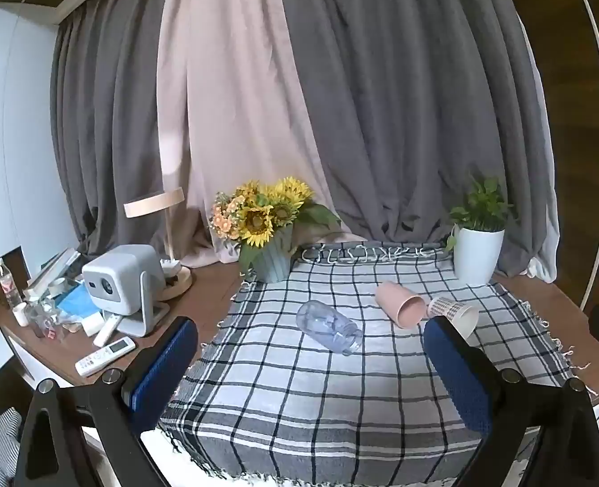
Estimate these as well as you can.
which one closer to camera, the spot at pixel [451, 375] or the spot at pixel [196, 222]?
spot at pixel [451, 375]
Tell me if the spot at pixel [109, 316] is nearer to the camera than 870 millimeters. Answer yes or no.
yes
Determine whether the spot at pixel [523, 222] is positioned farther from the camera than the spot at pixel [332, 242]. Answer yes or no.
no
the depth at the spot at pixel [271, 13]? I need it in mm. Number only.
617
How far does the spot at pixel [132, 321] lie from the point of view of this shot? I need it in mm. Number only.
575
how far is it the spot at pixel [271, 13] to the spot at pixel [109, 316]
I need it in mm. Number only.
979
